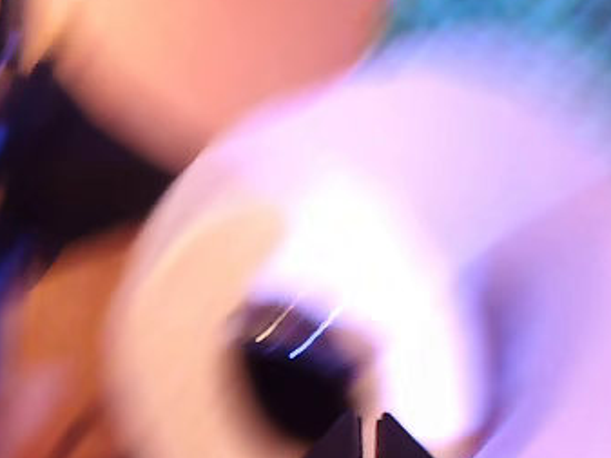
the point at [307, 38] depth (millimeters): 476
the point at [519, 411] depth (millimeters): 421
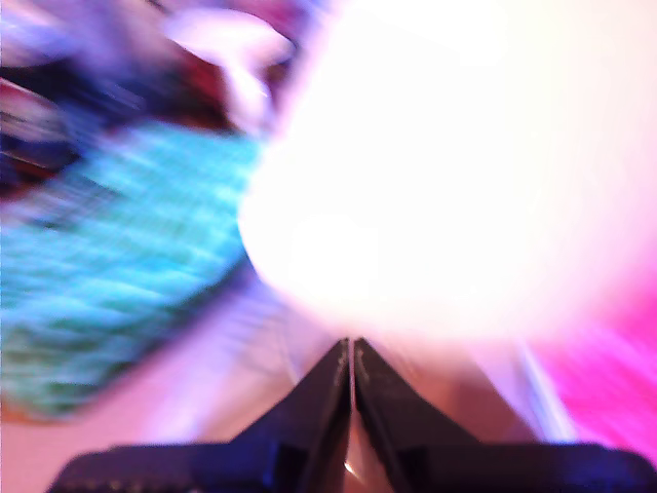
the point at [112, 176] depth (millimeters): 332
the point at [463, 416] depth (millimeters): 230
